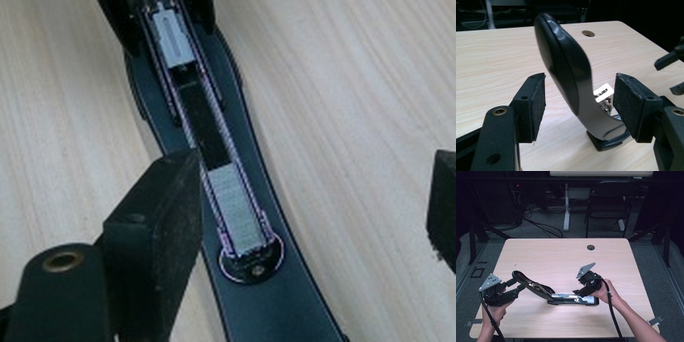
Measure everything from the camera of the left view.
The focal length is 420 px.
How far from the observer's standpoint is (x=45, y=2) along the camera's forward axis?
249 mm

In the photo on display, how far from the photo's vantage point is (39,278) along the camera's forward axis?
0.220ft

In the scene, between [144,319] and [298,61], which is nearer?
[144,319]

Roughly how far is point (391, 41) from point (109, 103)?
0.156 metres

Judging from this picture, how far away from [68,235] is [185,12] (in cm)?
11.6

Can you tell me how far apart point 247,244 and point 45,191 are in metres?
0.110

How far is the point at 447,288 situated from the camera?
0.184 meters

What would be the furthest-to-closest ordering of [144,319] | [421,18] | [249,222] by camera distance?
[421,18] > [249,222] > [144,319]

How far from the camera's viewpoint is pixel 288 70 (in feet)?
0.733

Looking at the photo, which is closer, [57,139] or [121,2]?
[121,2]

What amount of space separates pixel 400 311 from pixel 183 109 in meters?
0.131

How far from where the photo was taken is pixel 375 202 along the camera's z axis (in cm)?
19.8

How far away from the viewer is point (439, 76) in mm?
215

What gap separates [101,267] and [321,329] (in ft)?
0.414

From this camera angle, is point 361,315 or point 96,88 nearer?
point 361,315

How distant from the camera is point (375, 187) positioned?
20.0cm

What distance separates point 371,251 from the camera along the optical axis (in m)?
0.192

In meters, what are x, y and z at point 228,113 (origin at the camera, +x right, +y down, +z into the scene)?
(0.001, -0.028, 0.209)

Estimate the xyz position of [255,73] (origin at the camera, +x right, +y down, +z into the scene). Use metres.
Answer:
(0.015, -0.053, 0.225)

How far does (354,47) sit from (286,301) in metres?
0.140

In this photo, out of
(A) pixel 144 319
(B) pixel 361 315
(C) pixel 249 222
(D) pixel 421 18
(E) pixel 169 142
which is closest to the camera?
(A) pixel 144 319

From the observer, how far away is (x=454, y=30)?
0.223m

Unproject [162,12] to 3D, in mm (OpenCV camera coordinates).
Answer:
(-28, -70, 187)
